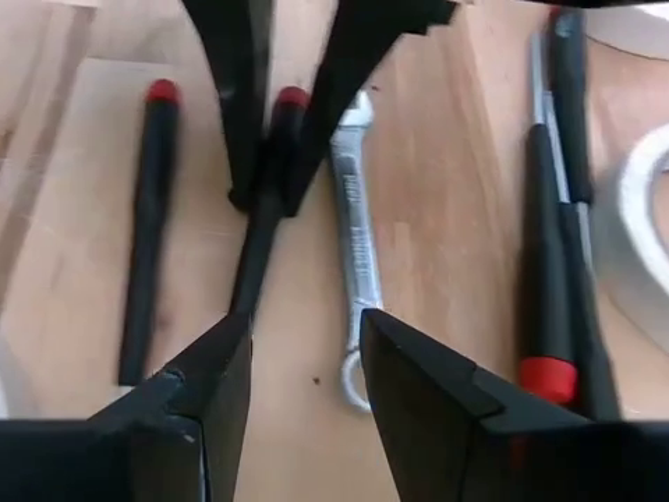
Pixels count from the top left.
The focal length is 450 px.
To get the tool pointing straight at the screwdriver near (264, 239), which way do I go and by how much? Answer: Left 0.012 m, up 0.009 m
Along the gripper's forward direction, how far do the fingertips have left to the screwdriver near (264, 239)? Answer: 0.048 m
